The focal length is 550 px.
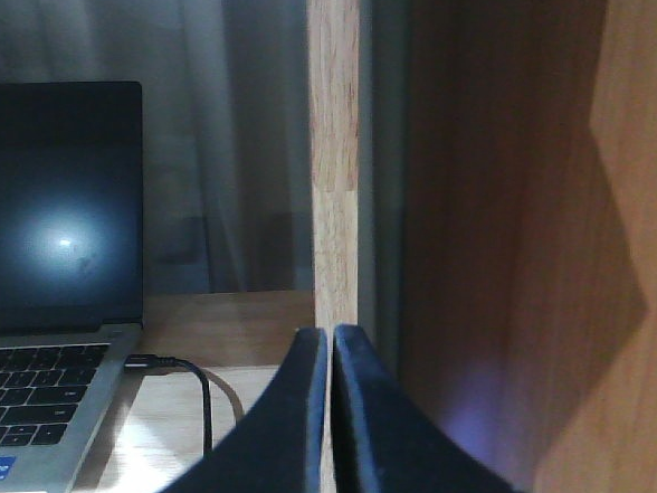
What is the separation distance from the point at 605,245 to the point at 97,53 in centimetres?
49.5

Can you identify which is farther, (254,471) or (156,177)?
(156,177)

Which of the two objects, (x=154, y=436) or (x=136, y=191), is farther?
(x=136, y=191)

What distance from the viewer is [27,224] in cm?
48.9

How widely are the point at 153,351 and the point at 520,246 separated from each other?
31.4cm

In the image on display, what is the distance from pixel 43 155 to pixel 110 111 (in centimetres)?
6.9

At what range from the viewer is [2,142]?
479mm

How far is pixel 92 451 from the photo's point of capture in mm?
363

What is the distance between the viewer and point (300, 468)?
66 mm

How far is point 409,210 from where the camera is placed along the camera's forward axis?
702mm

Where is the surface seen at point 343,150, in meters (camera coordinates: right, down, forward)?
(0.006, -0.038, 0.215)

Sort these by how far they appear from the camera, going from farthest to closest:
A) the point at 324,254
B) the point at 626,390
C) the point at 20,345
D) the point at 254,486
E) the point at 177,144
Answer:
the point at 177,144, the point at 20,345, the point at 626,390, the point at 324,254, the point at 254,486

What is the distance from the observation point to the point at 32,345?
0.464 meters

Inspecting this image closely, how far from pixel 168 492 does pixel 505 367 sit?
44.9 centimetres

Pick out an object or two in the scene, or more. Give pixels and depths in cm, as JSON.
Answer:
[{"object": "brown side panel", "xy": [506, 259], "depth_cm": 45.2}]

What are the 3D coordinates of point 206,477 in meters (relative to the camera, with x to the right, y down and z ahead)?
(-0.014, 0.026, 0.064)

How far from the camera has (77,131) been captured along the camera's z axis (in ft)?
1.616

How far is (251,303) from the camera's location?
577 millimetres
